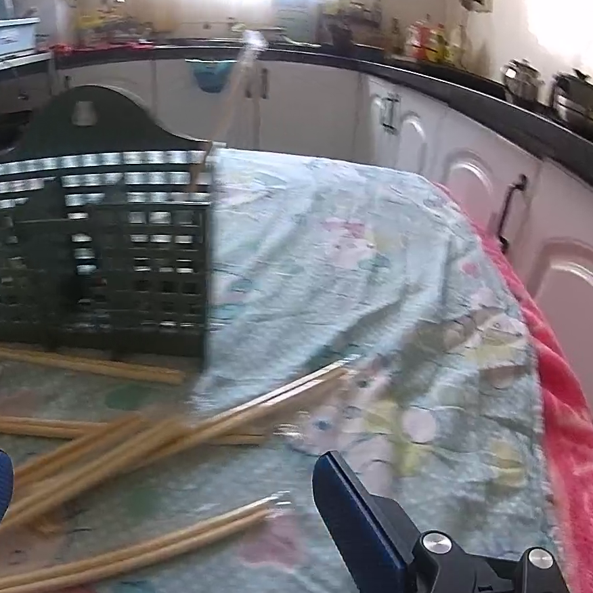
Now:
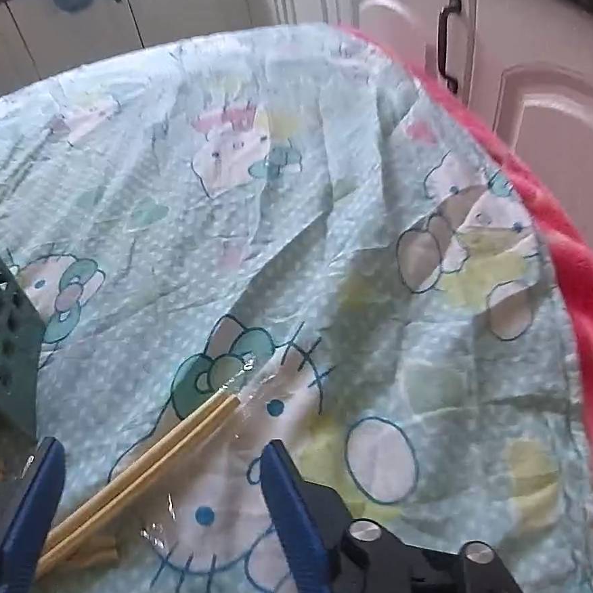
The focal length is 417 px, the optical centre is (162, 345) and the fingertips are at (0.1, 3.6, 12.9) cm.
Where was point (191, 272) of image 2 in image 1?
[319, 307]
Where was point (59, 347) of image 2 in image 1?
[228, 322]
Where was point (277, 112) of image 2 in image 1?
[380, 233]
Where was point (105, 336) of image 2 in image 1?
[261, 325]
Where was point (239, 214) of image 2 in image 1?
[351, 286]
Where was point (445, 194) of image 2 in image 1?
[476, 307]
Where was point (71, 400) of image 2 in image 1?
[236, 351]
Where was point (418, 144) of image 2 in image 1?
[466, 276]
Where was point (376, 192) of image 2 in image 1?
[435, 294]
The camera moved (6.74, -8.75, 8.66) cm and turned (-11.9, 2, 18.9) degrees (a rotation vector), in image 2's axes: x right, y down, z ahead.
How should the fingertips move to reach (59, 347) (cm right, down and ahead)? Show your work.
Same point in image 1: (228, 322)
Lens distortion: small
Corrected for the turn = (228, 322) rotated by (11.9, -2, -18.9) degrees = (190, 216)
Shift in x = 190 − 59 = 131 px
Pixels from centre = 190 − 162 = 28 px
Depth = (focal length × move right − pixels from centre × move ahead) ÷ shift = (417 × 6.74 − 28 × 8.66) ÷ 131 = (2810.58 − 242.48) ÷ 131 = 2568.1 ÷ 131 = 19.6 cm
Right of the camera ≈ -5.0 cm
Down from the camera ≈ 0.1 cm
Offset = (right, down, depth) − fingertips = (-5.0, 0.1, 19.6) − (0.1, 3.6, 12.9) = (-5.1, -3.5, 6.7) cm
Between the fingers? no
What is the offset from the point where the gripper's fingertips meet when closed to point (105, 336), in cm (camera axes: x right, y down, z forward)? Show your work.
Same point in image 1: (261, 325)
Lens distortion: small
Corrected for the turn = (261, 325) rotated by (11.9, -2, -18.9) degrees = (223, 208)
Shift in y = 208 − 336 = -128 px
Pixels from centre = 208 − 345 = -137 px
Depth = (focal length × move down − pixels from centre × move ahead) ÷ shift = (417 × (-8.75) − (-137) × 8.66) ÷ (-128) = (-3648.75 − (-1186.42)) ÷ (-128) = -2462.33 ÷ (-128) = 19.2 cm
Right of the camera = (x − centre x) × depth ÷ focal length = (105 − 162) × 19.2 ÷ 417 = -2.6 cm
Down from the camera = (y − centre y) × depth ÷ focal length = (336 − 345) × 19.2 ÷ 417 = -0.4 cm
Offset = (right, down, depth) − fingertips = (-2.6, -0.4, 19.2) − (0.1, 3.6, 12.9) = (-2.7, -4.0, 6.3) cm
Between the fingers? no
